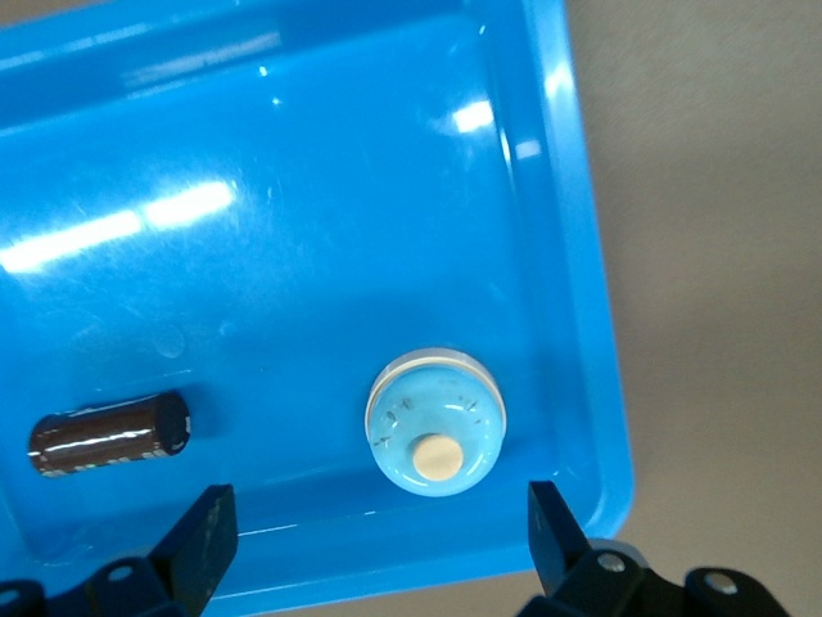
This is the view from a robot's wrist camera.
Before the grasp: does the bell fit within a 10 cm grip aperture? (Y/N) Y
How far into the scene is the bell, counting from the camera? 20.0 cm.
